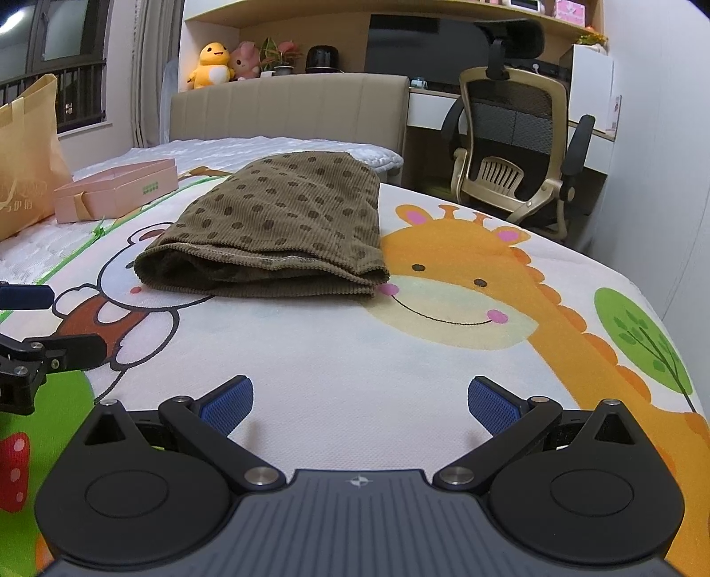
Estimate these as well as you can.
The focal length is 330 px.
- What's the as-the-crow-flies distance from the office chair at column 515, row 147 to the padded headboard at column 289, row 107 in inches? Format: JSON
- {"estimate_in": 39.3}
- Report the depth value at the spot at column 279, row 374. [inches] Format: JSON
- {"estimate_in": 7.2}
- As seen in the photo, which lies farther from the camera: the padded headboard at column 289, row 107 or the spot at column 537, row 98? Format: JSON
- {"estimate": "padded headboard at column 289, row 107"}
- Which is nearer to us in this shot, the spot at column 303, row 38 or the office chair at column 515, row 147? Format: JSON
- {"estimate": "office chair at column 515, row 147"}
